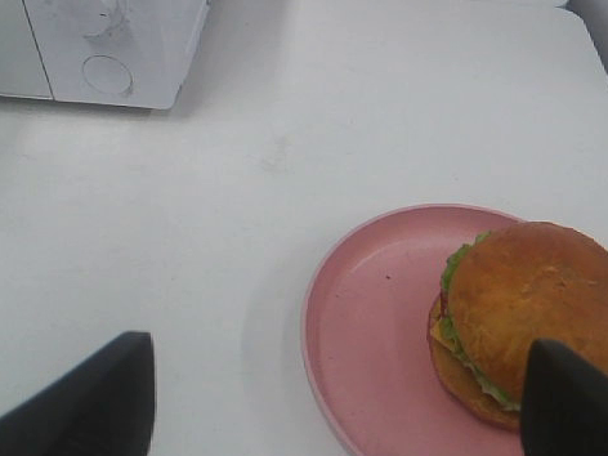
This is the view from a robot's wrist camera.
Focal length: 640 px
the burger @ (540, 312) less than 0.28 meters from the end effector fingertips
yes
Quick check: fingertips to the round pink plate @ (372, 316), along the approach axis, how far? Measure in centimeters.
25.2 centimeters
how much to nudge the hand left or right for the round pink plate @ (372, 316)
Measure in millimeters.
22 millimeters to the right
